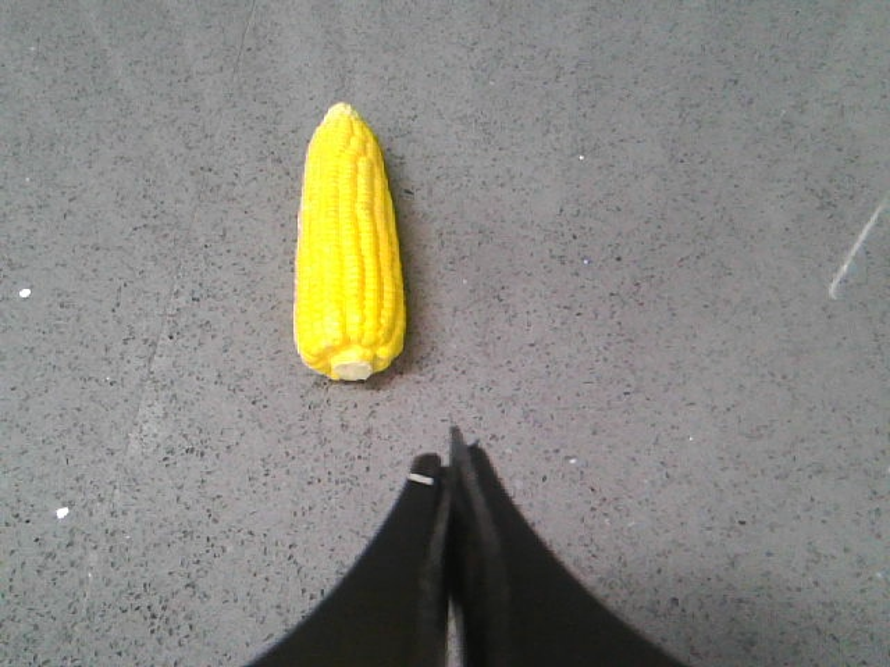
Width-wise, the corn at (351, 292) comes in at 4.8 centimetres.
